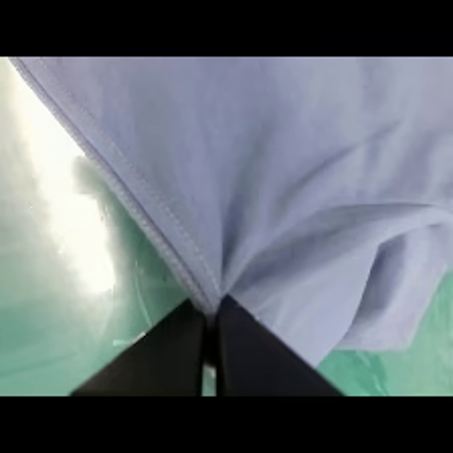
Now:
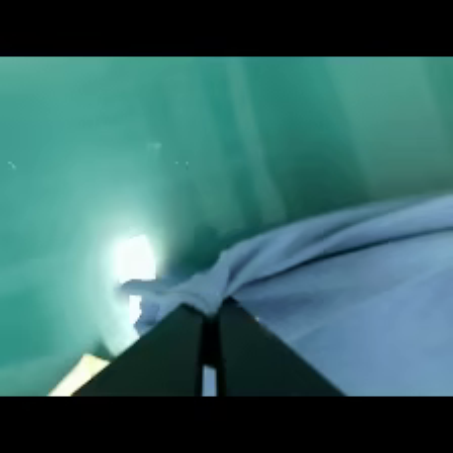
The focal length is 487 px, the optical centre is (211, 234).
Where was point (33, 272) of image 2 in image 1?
out of view
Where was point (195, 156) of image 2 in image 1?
out of view
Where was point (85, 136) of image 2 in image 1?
out of view
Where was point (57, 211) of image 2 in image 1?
out of view
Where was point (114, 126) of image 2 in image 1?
out of view
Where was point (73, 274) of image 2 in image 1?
out of view
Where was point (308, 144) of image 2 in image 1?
out of view
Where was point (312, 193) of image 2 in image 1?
out of view
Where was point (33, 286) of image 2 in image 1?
out of view
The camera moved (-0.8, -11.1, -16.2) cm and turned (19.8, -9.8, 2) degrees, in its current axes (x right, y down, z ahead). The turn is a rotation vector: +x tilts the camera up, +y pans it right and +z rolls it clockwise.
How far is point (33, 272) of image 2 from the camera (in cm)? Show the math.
Match in image 1: out of view, so can't triangulate
Depth by eye ≈ 41.0 cm
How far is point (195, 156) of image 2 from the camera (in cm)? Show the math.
Match in image 1: out of view, so can't triangulate
Depth by eye ≈ 42.1 cm
